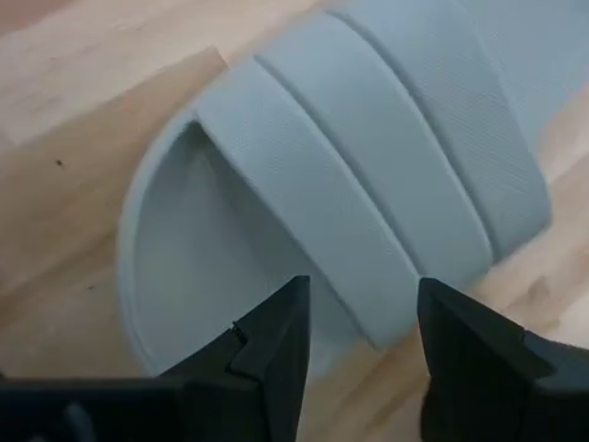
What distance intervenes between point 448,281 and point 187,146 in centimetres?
8.7

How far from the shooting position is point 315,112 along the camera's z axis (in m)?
0.108

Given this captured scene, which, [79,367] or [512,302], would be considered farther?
[512,302]

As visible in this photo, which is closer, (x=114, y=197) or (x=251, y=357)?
(x=251, y=357)

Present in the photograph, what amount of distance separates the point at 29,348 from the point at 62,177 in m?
0.057

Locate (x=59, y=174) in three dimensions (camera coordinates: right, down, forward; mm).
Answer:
(-74, -15, 136)

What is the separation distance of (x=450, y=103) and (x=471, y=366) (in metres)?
0.072

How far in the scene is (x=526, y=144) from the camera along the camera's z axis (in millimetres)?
118

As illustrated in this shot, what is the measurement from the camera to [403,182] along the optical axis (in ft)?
0.372

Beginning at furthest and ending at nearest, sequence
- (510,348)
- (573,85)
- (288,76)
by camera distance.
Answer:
(573,85)
(288,76)
(510,348)

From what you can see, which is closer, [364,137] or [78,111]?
[364,137]

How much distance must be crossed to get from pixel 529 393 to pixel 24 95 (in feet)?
0.488

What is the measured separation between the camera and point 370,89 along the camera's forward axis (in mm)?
107

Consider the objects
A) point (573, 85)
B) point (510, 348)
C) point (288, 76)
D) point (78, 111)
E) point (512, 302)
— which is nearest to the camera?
point (510, 348)

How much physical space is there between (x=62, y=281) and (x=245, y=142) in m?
0.082

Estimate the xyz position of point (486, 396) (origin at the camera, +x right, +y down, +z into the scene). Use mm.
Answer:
(33, 30, 67)

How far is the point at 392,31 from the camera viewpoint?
0.108 meters

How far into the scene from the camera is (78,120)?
135 mm

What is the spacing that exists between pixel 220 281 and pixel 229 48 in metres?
0.081

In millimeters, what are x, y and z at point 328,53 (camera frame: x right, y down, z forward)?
(9, -44, 108)

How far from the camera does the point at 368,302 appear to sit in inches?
4.71

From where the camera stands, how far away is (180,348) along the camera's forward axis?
0.126m

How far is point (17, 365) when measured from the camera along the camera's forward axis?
14.0cm
